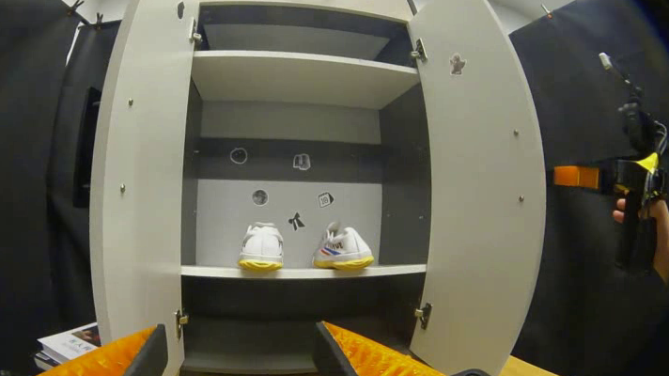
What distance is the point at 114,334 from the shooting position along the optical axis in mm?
179

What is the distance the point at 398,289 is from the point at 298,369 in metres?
0.297

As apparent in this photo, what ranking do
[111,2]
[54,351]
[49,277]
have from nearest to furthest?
[54,351] → [49,277] → [111,2]

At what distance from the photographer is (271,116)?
74.5 centimetres

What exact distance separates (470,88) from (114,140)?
1.598 ft

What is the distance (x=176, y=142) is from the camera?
15.61 inches

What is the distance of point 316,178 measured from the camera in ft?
2.536

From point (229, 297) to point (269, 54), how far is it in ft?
2.070

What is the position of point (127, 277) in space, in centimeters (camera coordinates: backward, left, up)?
(-22.6, 19.4, -10.0)

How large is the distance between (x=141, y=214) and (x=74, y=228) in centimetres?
72.8

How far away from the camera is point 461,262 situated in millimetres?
444

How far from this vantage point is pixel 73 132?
697mm

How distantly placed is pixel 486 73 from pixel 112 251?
53.0 cm

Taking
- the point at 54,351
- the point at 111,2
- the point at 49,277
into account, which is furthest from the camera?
the point at 111,2

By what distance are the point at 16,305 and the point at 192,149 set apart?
2.589 feet

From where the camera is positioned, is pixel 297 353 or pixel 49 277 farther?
pixel 49 277

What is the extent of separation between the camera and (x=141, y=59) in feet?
0.801

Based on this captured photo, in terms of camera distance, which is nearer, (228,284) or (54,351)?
(54,351)

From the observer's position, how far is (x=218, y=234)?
0.701 meters

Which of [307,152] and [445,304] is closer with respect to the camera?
[445,304]

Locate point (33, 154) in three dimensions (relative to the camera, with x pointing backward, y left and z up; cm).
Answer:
(-56.8, 90.2, 13.7)

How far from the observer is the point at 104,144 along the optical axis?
0.627ft

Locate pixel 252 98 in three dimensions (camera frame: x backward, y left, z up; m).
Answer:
(-0.718, 0.199, 0.264)
